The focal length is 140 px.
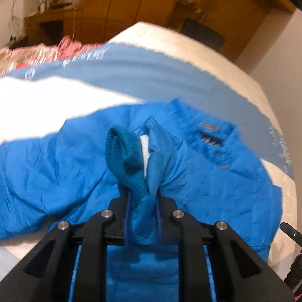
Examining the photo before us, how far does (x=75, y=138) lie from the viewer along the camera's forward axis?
0.179 metres

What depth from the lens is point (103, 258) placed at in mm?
48

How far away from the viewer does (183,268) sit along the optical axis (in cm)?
4.3

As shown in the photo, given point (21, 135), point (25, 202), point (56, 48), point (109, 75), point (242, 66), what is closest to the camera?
point (25, 202)

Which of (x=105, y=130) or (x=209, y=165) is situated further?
(x=209, y=165)

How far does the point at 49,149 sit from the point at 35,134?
0.241 ft

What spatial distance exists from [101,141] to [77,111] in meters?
0.111

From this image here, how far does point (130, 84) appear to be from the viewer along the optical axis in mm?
308

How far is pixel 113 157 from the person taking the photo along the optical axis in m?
0.107

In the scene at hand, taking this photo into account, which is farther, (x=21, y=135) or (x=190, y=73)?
(x=190, y=73)

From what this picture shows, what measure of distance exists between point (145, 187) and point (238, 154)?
10.95 inches

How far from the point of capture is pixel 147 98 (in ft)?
0.987

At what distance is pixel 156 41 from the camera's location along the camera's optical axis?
50.3cm

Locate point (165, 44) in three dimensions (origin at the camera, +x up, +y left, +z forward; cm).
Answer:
(48.0, -7.4, 51.2)

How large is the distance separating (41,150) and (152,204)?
0.172 m

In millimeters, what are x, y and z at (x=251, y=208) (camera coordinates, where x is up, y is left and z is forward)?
(-127, -226, 240)

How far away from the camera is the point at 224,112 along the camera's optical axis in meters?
0.385
